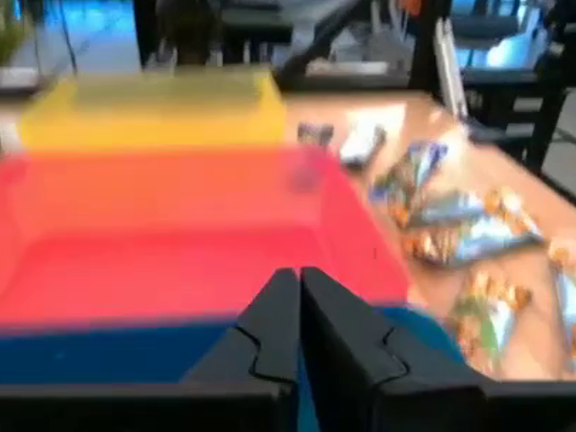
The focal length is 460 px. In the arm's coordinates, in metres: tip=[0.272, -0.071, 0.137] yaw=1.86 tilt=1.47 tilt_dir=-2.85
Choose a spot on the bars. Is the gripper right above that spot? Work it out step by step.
Bars: pixel (475, 231)
Going straight down, the gripper lands: below the image
Gap right in the image: about 0.161 m
Gap up in the image: about 0.220 m
Image right, in the arm's axes = (cos(yaw), sin(yaw)) = (cos(1.86), sin(1.86)) = (-0.285, 0.958)
Image up, in the arm's axes = (-sin(yaw), cos(yaw)) = (-0.958, -0.285)
Move = gap right * image right + gap up * image up = 0.161 * (-0.285, 0.958) + 0.220 * (-0.958, -0.285) = (-0.257, 0.092) m
Target = tip + move = (0.272, -0.071) + (-0.257, 0.092) = (0.015, 0.021) m
Length of the move = sqrt((-0.257)^2 + 0.092^2) = 0.273 m
Lined up (within 0.02 m)? 0.273 >= 0.02, so no
